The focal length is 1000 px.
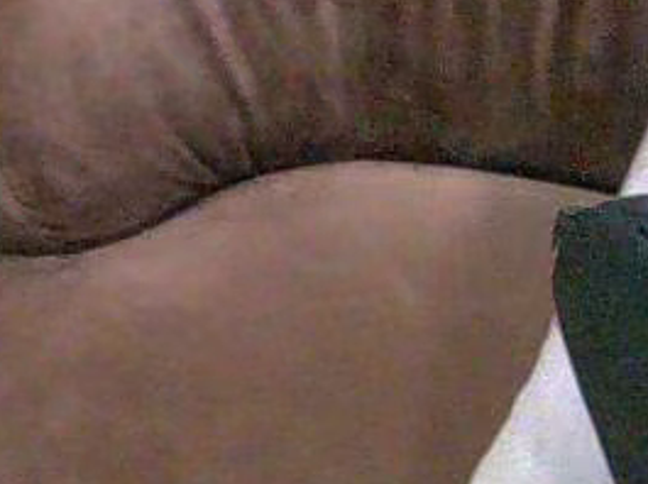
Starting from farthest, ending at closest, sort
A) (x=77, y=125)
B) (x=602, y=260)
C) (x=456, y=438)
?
(x=77, y=125)
(x=456, y=438)
(x=602, y=260)

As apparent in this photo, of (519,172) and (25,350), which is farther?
(519,172)

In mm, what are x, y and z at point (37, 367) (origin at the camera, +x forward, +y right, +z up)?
(595, -173, -77)

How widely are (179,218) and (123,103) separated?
0.335 feet

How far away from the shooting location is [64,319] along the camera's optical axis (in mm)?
628

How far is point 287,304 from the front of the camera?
0.626 meters

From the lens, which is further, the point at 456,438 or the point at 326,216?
the point at 326,216

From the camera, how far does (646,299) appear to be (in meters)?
0.091

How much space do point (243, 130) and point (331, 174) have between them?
77 mm

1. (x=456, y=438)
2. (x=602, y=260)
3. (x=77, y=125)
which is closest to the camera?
(x=602, y=260)

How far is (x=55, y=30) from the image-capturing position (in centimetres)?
61.6

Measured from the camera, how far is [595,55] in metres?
0.680

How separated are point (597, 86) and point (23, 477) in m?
0.443

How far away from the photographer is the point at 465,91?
71.9cm

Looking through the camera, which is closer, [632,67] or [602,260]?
[602,260]

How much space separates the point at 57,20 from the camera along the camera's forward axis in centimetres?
61.6

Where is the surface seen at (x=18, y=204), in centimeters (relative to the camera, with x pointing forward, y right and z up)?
(65.2, -20.5, 2.5)

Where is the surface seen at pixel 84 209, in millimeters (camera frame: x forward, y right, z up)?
(674, -164, 22)

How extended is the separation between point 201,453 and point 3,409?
0.421 ft

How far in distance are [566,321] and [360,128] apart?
65.0 cm

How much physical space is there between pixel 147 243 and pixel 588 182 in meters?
0.313

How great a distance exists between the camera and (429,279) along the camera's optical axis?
65.0 centimetres

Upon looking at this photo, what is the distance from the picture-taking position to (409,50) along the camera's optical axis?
71.2 centimetres
